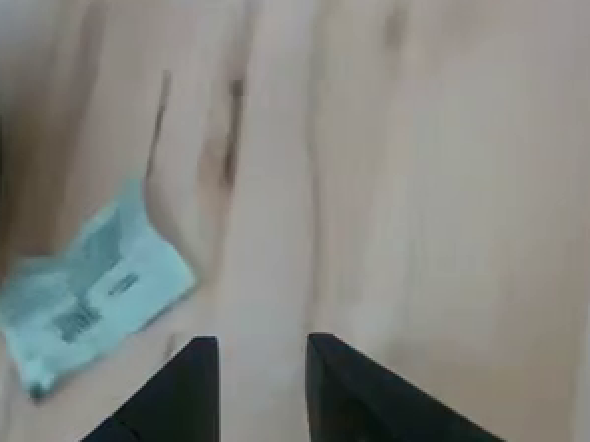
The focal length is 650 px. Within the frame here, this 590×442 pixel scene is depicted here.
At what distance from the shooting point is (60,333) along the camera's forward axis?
0.501 feet

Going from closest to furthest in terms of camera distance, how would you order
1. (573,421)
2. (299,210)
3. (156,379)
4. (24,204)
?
(156,379), (573,421), (299,210), (24,204)

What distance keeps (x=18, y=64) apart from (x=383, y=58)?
103mm

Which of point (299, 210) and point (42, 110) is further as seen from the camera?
point (42, 110)

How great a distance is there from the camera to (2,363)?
6.27 inches

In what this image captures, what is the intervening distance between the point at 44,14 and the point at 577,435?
16.7cm

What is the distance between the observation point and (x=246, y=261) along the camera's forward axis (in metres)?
0.148

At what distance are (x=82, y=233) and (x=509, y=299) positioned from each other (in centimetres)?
10.0

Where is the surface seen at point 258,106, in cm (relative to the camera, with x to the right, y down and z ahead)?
(-0.9, -2.7, 15.5)

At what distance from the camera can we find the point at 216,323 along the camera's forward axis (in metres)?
0.147

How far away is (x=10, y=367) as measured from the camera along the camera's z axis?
157mm

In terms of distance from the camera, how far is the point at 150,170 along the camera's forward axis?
160 millimetres

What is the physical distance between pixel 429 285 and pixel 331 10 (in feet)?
0.223

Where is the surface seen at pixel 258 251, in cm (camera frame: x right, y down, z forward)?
(-0.9, 0.7, 14.8)

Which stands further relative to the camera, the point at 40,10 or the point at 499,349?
the point at 40,10

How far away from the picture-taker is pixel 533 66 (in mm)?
141

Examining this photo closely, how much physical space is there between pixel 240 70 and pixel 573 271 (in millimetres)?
86

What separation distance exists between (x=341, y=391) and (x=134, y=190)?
0.308 ft

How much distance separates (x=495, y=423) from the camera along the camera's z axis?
0.421 feet

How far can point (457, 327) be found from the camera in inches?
5.26

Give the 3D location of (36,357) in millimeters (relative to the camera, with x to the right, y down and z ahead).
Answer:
(-65, 34, 153)

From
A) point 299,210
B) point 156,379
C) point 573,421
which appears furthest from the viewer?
point 299,210
